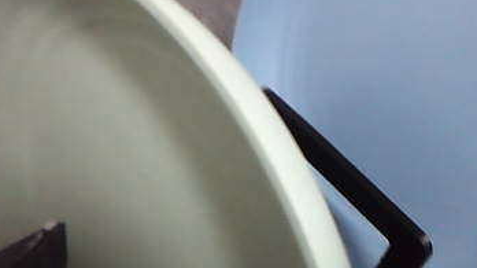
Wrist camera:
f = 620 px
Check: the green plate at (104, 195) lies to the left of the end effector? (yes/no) Yes
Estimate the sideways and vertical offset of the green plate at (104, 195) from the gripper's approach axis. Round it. 0.06 meters left, then 0.03 meters down
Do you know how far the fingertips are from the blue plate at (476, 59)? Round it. 0.18 meters
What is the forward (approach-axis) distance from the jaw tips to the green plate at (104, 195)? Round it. 0.08 meters
